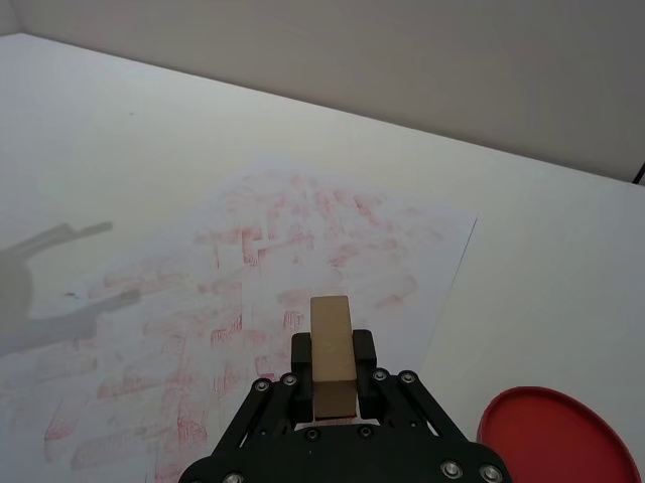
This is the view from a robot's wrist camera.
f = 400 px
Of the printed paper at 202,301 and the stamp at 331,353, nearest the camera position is the stamp.
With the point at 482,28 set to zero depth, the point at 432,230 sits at -5 centimeters.
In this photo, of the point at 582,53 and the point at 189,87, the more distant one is the point at 189,87.
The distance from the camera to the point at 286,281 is 26 centimeters.
